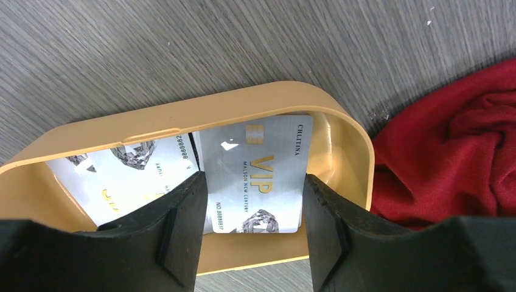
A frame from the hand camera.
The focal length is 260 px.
If someone blew on the red cloth at (450, 140) from the side facing the middle of the photo, which way would it drift in the image, right or left?
a) left
b) right
-> b
Within the frame, could more equal-width items be lined up side by side to the left of the red cloth at (450, 140) than to its right?
a) yes
b) no
-> a
